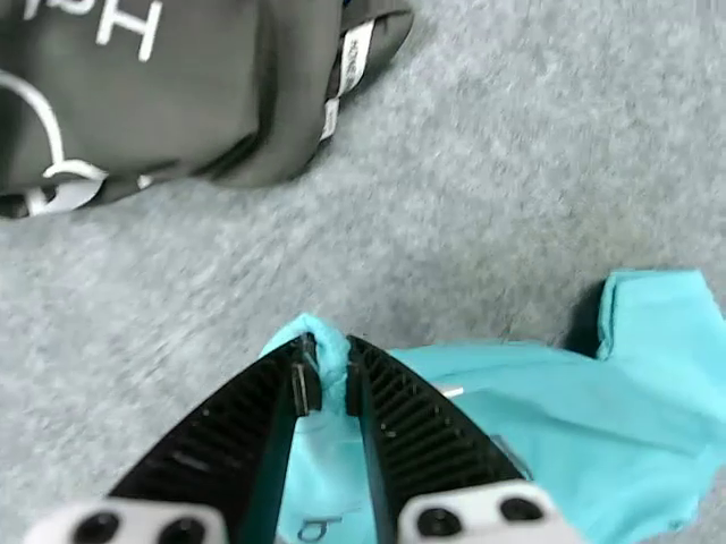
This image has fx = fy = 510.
checking depth order, the black shirt seen at 149,90 or point 482,240 nearer the camera? Use a full sentence.
Answer: Of the black shirt seen at 149,90 and point 482,240, the lower depth value goes to the black shirt seen at 149,90.
